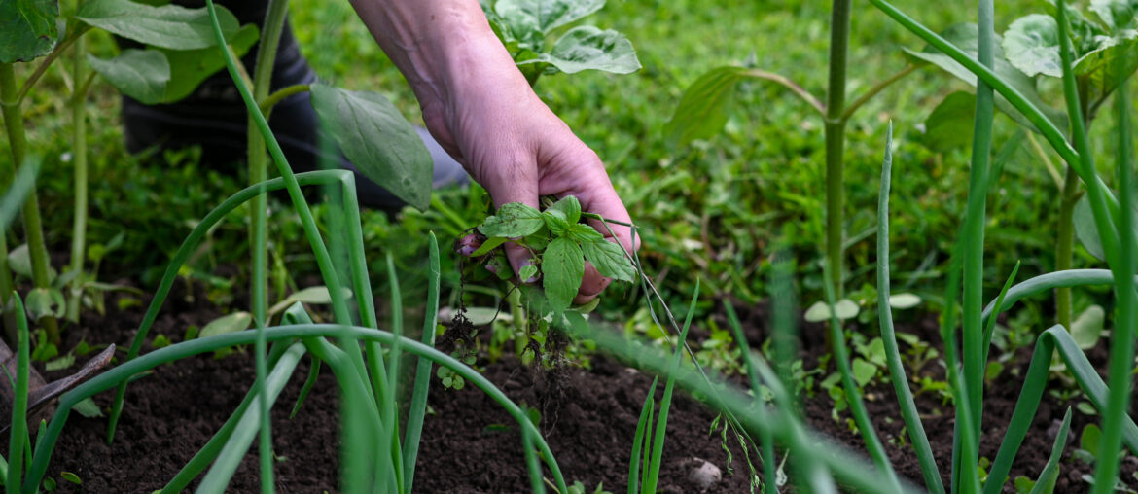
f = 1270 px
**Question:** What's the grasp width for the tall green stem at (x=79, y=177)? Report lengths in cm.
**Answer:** About 1.1 cm.

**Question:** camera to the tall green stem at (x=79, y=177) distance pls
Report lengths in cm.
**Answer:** Depth: 103.6 cm.

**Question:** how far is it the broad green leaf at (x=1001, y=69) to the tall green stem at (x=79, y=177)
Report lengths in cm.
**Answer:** Roughly 71.7 cm in a straight line.

